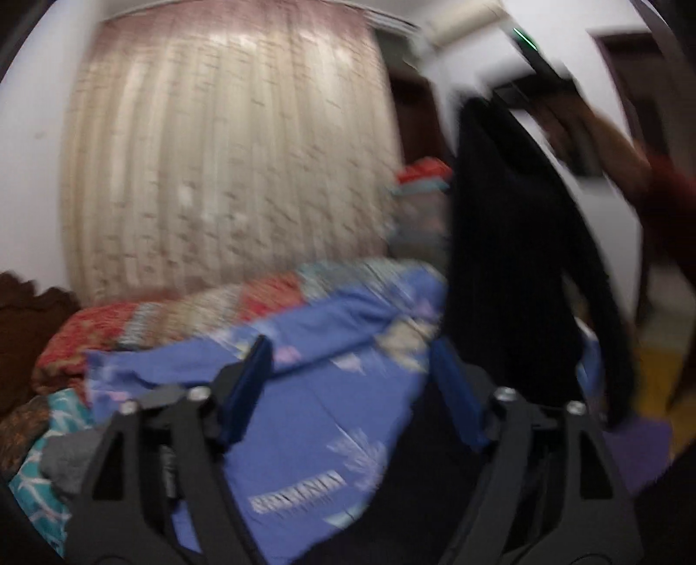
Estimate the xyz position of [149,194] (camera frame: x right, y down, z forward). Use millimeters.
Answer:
(-1092, -432, 1092)

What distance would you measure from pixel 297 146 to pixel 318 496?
5.441 ft

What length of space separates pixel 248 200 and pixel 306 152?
1.536ft

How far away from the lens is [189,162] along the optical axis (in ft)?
3.89

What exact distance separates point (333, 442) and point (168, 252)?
4.132 feet

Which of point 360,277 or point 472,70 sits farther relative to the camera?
point 472,70

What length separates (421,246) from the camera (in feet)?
4.98

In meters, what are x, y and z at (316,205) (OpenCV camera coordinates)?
(-0.214, -0.424, 1.593)

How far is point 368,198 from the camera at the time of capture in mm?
1764

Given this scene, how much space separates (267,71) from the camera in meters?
1.30

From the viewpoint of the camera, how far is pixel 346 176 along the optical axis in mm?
1666

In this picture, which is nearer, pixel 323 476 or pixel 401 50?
pixel 323 476

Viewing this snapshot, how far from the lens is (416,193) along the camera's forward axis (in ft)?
4.96

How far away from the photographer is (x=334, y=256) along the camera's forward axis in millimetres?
1703

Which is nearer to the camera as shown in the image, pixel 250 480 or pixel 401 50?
pixel 250 480

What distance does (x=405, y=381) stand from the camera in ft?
2.26

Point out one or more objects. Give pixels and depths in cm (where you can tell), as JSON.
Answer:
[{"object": "blue bedsheet", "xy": [322, 417], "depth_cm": 58.7}, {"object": "grey folded garment", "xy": [65, 461]}, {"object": "dark navy fleece garment", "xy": [518, 261]}]

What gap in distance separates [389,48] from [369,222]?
1795 millimetres
